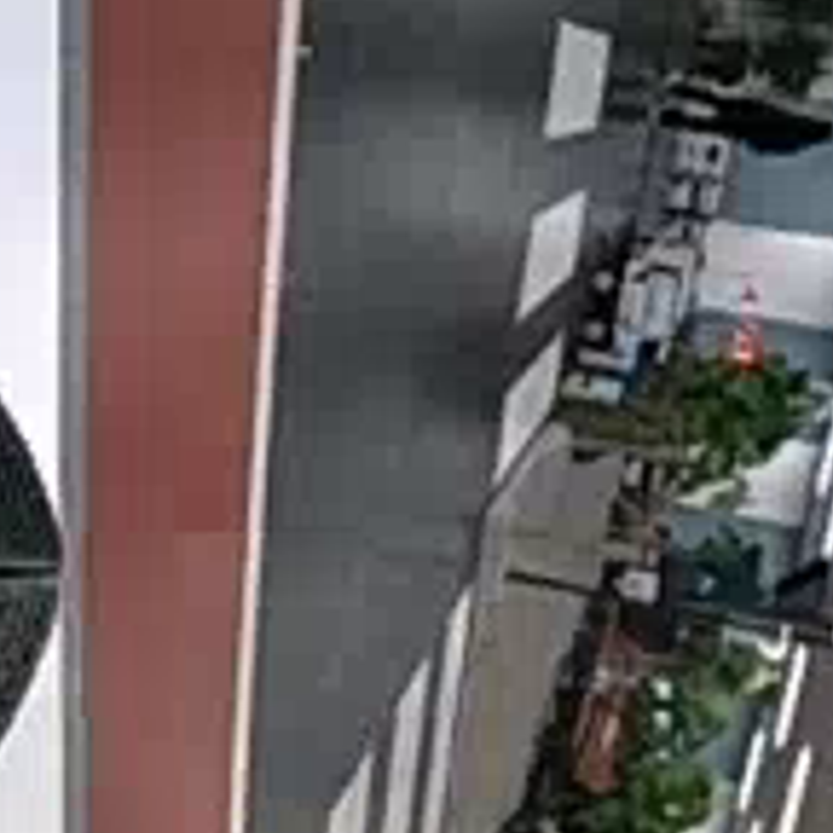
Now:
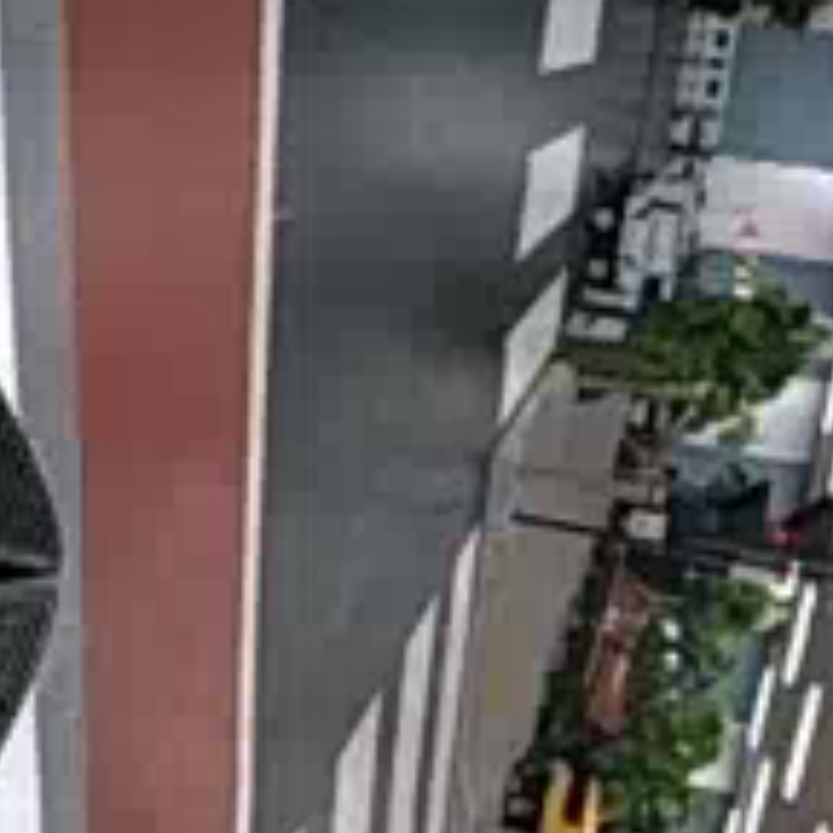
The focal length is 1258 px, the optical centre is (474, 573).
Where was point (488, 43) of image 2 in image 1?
[494, 110]
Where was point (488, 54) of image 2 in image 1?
[493, 121]
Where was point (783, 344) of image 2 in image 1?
[780, 408]
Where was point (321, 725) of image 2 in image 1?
[313, 779]
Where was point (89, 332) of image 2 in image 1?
[99, 386]
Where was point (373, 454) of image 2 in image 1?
[371, 508]
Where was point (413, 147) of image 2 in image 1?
[419, 209]
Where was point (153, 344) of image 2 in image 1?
[160, 398]
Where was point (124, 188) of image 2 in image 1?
[138, 246]
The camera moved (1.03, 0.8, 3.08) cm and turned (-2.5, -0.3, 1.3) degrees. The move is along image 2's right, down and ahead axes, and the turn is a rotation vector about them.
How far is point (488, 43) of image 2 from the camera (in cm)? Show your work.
In image 1: (494, 110)
Lens distortion: small
With the camera's turn undone = (494, 110) rotated by (2.5, 0.3, -1.3) degrees = (490, 46)
Disparity in y = 46 − 43 = 3 px, too small to triangulate
Depth by eye ≈ 501.9 cm
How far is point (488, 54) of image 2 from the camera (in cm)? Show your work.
In image 1: (493, 121)
Lens distortion: small
With the camera's turn undone = (493, 121) rotated by (2.5, 0.3, -1.3) degrees = (489, 58)
Disparity in y = 58 − 54 = 4 px, too small to triangulate
Depth by eye ≈ 506.1 cm
